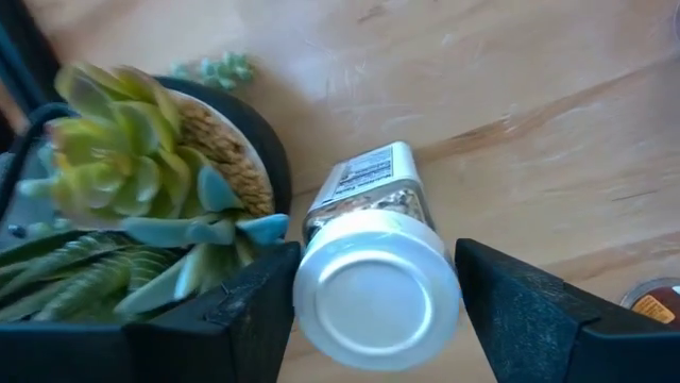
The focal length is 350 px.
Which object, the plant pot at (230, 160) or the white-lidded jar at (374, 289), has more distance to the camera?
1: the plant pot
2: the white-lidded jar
1
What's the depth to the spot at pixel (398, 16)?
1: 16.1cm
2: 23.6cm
1
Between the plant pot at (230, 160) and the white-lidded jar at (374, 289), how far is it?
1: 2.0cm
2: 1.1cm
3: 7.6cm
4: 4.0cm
3
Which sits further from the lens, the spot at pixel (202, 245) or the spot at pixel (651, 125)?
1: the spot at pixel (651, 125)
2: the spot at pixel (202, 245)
1
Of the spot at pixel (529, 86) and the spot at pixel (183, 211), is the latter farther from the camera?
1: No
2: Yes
1
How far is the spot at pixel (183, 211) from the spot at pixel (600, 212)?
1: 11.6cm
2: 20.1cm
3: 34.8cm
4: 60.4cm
2
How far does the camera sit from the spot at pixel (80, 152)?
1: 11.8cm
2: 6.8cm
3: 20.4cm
1
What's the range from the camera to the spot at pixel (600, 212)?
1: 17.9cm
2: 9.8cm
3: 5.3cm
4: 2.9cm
1
